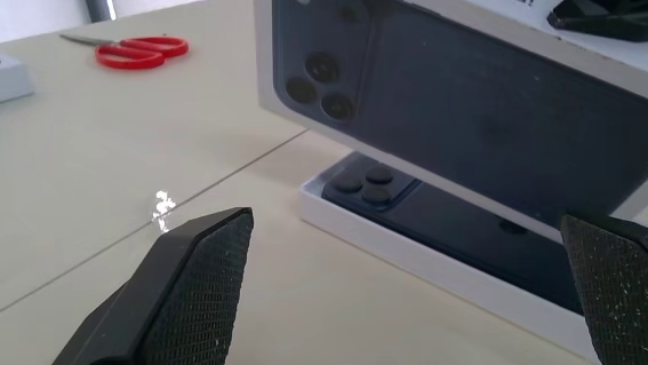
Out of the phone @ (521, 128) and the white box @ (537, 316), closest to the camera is the phone.
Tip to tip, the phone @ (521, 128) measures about 5.9 in.
